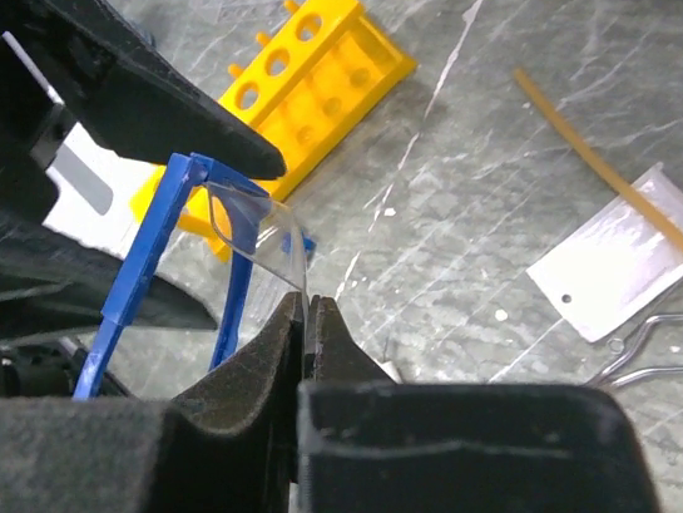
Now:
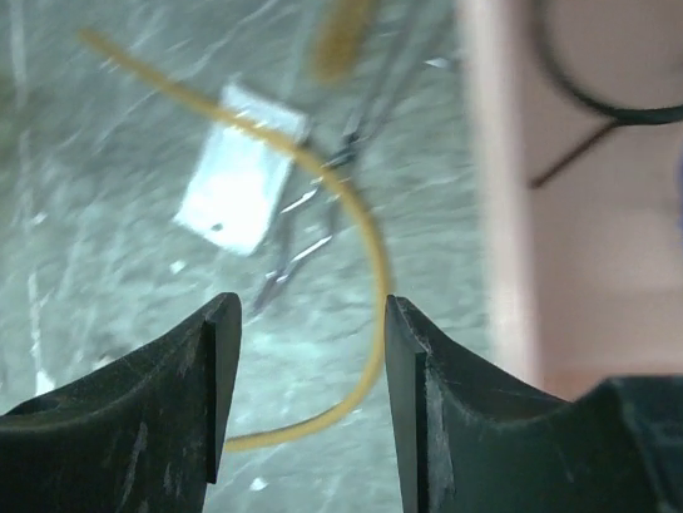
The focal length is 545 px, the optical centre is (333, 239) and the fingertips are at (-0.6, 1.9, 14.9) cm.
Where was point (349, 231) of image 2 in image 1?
out of view
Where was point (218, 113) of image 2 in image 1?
[626, 192]
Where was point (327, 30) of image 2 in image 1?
out of view
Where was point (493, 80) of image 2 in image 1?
out of view
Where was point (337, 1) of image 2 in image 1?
out of view
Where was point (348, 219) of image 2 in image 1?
out of view
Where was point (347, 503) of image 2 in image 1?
out of view
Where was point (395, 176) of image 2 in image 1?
out of view
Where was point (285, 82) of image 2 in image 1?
out of view
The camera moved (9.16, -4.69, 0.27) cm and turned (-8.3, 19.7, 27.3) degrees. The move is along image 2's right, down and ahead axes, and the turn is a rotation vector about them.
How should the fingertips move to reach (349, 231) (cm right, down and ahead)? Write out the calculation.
In image 1: out of view, so can't triangulate
Depth by eye ≈ 34.2 cm
Right of the camera = (x − centre x) × depth / focal length = (349 − 333) × 34.2 / 545 = 1.0 cm
Down from the camera = (y − centre y) × depth / focal length = (231 − 239) × 34.2 / 545 = -0.5 cm
From the fingertips = (right, down, depth) − fingertips = (1.0, -0.5, 34.2) − (-0.6, 1.9, 14.9) = (1.6, -2.4, 19.3) cm
Would closing now pinch that exact spot? no
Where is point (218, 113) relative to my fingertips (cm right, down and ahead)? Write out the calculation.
In image 1: (626, 192)
Lens distortion: small
Without the rotation = (626, 192) rotated by (8.3, -19.7, -27.3) degrees = (361, 42)
Shift in x = 361 − 218 = 143 px
Pixels from centre = 361 − 333 = 28 px
Depth = (focal length × move right − pixels from centre × move ahead) / shift = (545 × 9.16 − 28 × 0.27) / 143 = (4992.2 − 7.56) / 143 = 4984.64 / 143 = 34.9 cm
Right of the camera = (x − centre x) × depth / focal length = (218 − 333) × 34.9 / 545 = -7.4 cm
Down from the camera = (y − centre y) × depth / focal length = (113 − 239) × 34.9 / 545 = -8.1 cm
From the fingertips = (right, down, depth) − fingertips = (-7.4, -8.1, 34.9) − (-0.6, 1.9, 14.9) = (-6.8, -10.0, 20.0) cm
Would closing now pinch that exact spot? no
